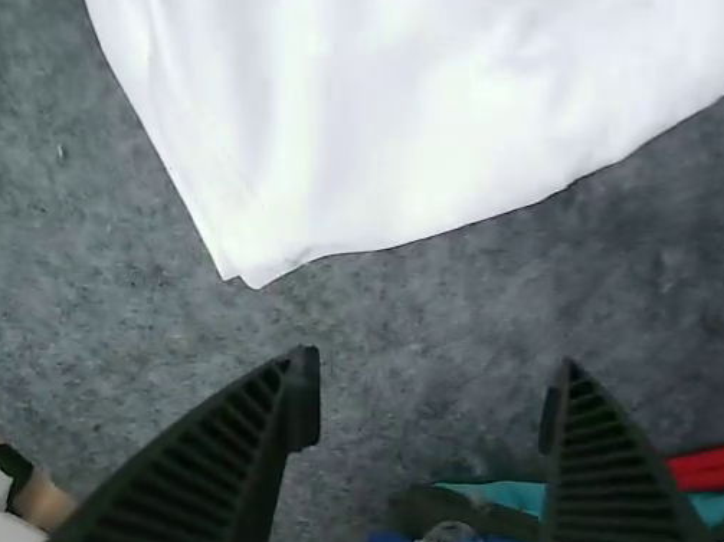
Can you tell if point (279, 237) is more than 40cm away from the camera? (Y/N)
N.
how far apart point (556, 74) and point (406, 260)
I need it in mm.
74mm.
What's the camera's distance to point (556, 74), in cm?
19cm.
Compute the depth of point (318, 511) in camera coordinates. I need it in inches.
10in.
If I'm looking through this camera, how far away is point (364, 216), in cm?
21cm.
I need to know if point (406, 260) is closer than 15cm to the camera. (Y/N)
N.
